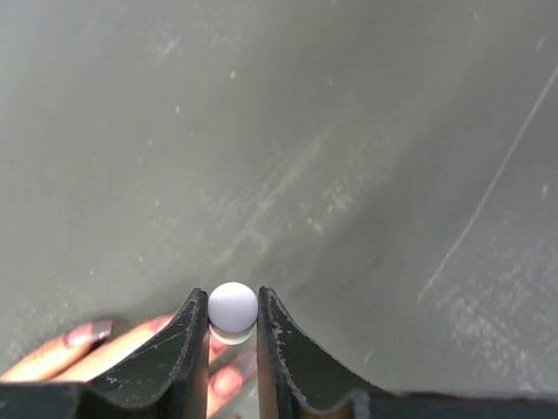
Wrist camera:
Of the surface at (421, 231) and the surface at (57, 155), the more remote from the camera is the surface at (57, 155).
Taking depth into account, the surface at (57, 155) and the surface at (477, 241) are 18.4cm apart.
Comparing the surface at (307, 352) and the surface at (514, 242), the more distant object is the surface at (514, 242).
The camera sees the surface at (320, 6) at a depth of 16.9cm.
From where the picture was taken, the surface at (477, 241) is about 16.0cm away.
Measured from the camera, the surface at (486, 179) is 15.8cm away.
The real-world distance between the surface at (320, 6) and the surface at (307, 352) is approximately 12.9cm.
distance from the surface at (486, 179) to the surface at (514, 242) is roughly 2.3cm
